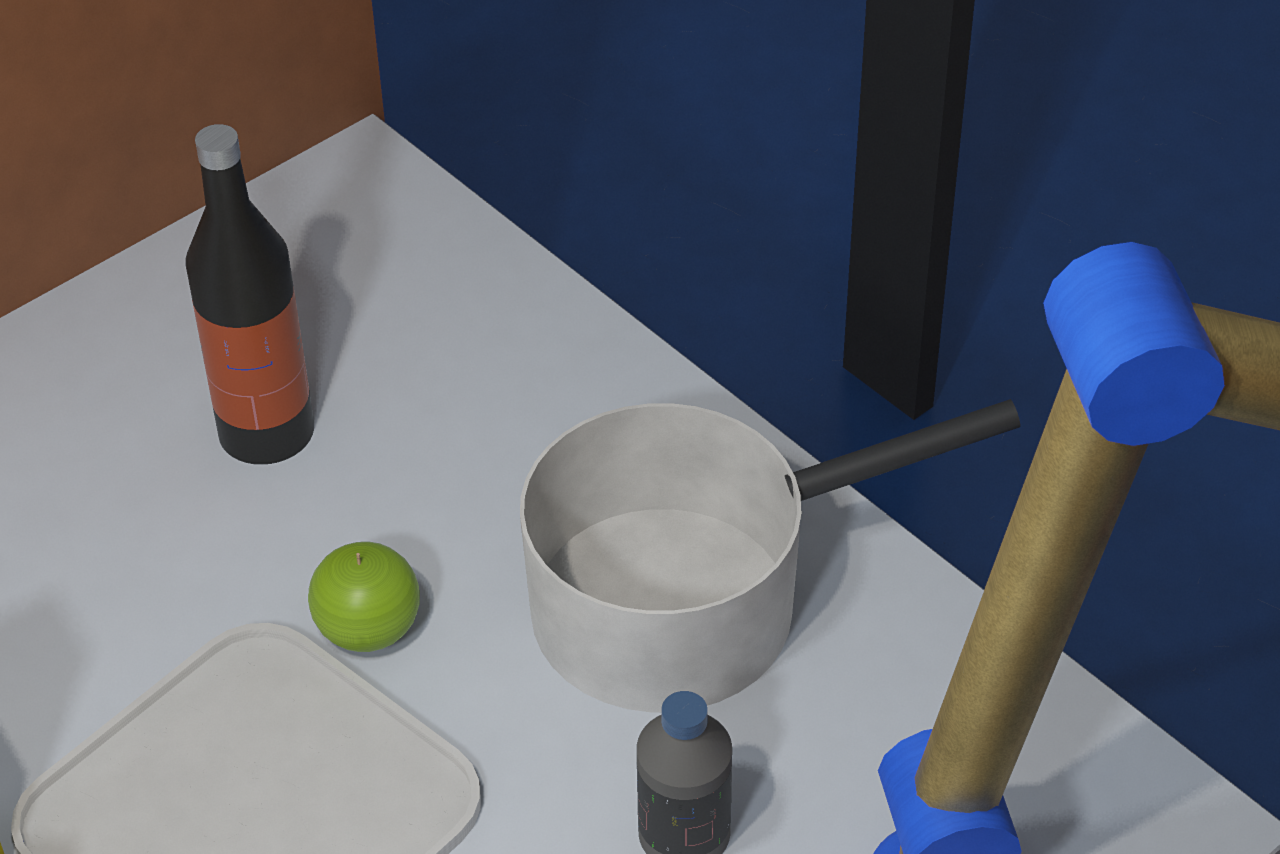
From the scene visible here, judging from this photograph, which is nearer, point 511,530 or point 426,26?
point 511,530

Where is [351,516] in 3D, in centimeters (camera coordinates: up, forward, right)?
(-6.9, 198.2, -22.1)

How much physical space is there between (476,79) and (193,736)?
2.024 m

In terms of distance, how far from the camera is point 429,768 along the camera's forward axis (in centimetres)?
181.6

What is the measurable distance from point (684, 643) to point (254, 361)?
1.327 feet

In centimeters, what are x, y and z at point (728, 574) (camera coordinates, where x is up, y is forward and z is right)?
(-11.0, 193.3, 6.6)

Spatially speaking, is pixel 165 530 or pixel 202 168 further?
pixel 165 530

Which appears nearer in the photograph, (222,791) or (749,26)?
(222,791)

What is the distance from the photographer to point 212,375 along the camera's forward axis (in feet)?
6.448

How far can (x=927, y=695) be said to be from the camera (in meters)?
1.858

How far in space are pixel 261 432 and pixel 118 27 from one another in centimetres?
34.8

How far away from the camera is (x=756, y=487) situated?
1.914 metres

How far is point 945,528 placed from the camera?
3.129 metres

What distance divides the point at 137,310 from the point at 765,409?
126.8cm

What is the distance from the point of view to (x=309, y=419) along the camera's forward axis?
2026 millimetres

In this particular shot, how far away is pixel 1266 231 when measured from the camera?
348.5cm

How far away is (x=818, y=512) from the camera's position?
1.979m

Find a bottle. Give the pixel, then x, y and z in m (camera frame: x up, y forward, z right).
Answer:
(246, 314), at (0.083, 1.902, -0.290)
